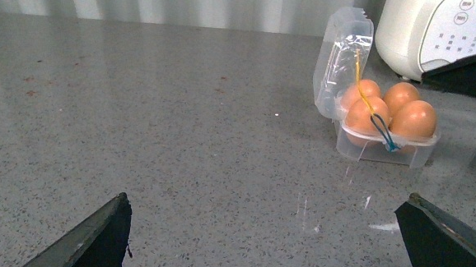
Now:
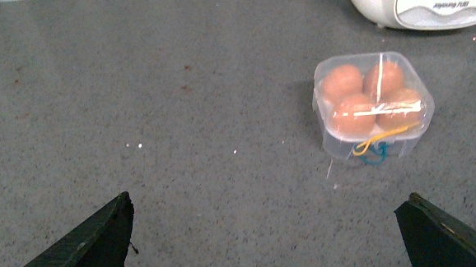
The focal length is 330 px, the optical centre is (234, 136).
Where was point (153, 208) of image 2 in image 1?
[168, 162]
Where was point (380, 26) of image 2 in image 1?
[404, 78]
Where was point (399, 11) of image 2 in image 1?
[422, 60]
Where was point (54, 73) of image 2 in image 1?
[109, 64]
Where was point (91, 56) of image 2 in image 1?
[143, 59]
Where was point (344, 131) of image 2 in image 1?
[358, 127]
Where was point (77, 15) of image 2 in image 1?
[139, 33]
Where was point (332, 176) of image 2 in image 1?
[341, 170]
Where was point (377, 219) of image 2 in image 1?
[380, 208]
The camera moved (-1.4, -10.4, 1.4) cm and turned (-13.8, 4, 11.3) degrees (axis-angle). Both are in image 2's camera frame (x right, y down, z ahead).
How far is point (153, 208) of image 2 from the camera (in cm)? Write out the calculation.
Same point in image 1: (168, 162)
Lens distortion: small
Without the rotation = (168, 162) rotated by (13.8, -4, -11.3) degrees = (142, 97)
Parallax in y = 97 − 208 = -111 px
Pixels from centre = 97 − 136 = -39 px
Depth = (focal length × move down − pixels from centre × move ahead) ÷ parallax = (330 × (-10.4) − (-39) × 1.4) ÷ (-111) = (-3432 − (-54.6)) ÷ (-111) = -3377.4 ÷ (-111) = 30.4 cm
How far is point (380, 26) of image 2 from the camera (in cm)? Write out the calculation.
Same point in image 1: (404, 78)
Lens distortion: small
Without the rotation = (404, 78) rotated by (13.8, -4, -11.3) degrees = (366, -38)
Parallax in y = -38 − 26 = -64 px
Pixels from centre = -38 − 136 = -174 px
Depth = (focal length × move down − pixels from centre × move ahead) ÷ parallax = (330 × (-10.4) − (-174) × 1.4) ÷ (-64) = (-3432 − (-243.6)) ÷ (-64) = -3188.4 ÷ (-64) = 49.8 cm
